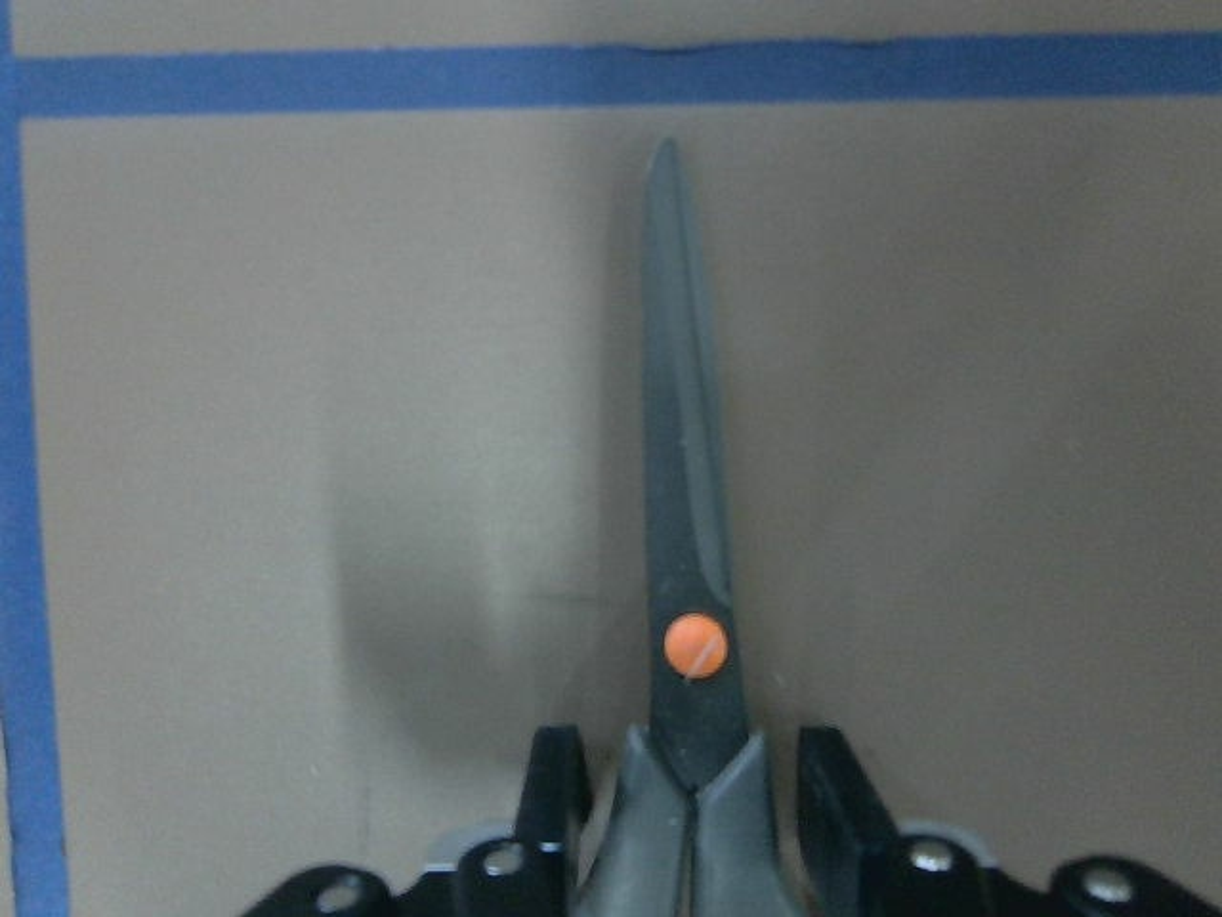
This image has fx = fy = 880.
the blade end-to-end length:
0.10 meters
